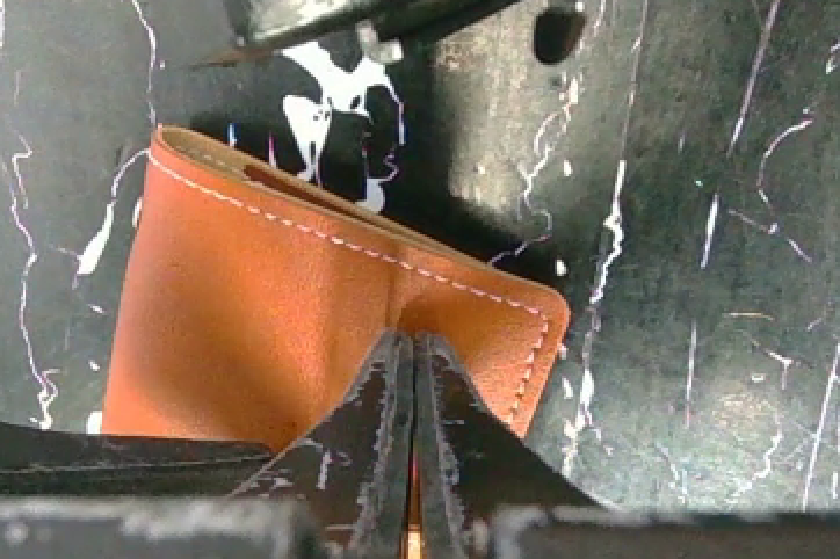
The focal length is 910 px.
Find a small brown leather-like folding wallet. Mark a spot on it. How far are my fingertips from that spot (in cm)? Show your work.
Where the fingertips would meet: at (416, 362), depth ≈ 14.9 cm
Small brown leather-like folding wallet: at (265, 281), depth ≈ 15.4 cm
Ahead = object depth - fingertip depth = 15.4 - 14.9 = 0.5 cm
Right of the fingertips ≈ -2.6 cm
Down from the fingertips ≈ -1.3 cm
Distance = sqrt(ahead^2 + right^2 + down^2) = sqrt(0.5^2 + (-2.6)^2 + (-1.3)^2) = 2.9 cm
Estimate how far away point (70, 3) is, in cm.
16.4
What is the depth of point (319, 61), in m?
0.153
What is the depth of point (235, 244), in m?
0.153
